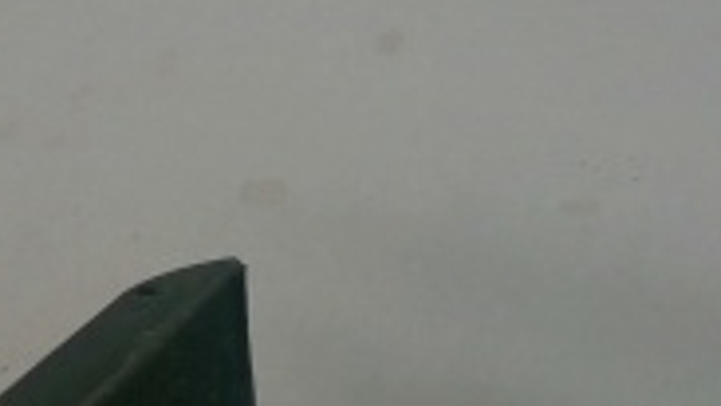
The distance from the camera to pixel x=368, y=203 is 15.8 cm.
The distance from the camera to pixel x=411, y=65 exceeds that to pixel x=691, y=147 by 2.9 cm.
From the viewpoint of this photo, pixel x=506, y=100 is 16.6 cm away.
